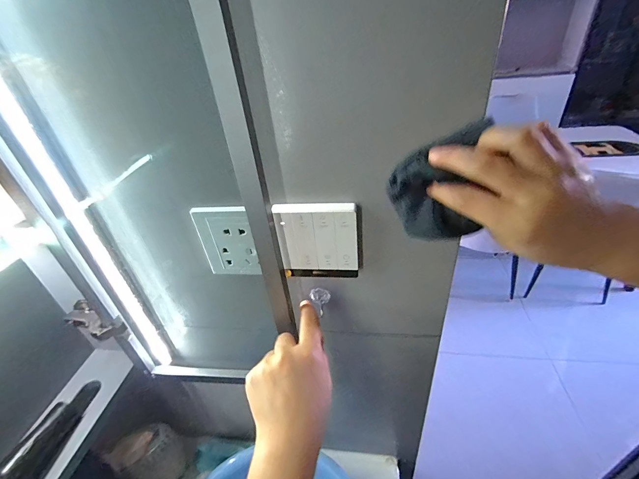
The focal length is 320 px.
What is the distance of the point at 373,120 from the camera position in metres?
0.287

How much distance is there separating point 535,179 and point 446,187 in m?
0.057

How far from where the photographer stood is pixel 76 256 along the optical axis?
1.167ft

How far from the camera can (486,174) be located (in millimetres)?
227

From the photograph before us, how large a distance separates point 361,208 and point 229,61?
0.169m

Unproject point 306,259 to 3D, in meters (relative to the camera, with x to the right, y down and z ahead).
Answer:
(-0.013, 0.022, 0.343)

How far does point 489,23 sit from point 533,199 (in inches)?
4.97

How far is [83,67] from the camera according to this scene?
16.73 inches

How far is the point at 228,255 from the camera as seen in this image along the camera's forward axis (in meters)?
0.363

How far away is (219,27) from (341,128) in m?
0.128

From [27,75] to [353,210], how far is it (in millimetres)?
327

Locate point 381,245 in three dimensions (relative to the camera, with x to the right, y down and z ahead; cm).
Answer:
(6.5, 0.6, 33.3)

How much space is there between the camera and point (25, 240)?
0.399m

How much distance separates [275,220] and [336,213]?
2.42 inches

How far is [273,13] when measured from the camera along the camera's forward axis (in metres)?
0.253

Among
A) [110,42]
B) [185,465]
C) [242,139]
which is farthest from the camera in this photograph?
[185,465]

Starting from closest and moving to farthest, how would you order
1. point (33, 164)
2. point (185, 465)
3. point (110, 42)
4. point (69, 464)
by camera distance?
point (33, 164)
point (69, 464)
point (110, 42)
point (185, 465)

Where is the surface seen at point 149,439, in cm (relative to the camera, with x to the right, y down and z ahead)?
(-31.1, 36.6, 58.4)

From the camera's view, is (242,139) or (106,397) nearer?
(242,139)

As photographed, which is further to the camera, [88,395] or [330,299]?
[88,395]

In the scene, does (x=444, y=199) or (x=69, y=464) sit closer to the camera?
(x=444, y=199)

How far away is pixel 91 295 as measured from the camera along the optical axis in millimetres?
381

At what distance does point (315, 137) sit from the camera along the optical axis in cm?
30.2
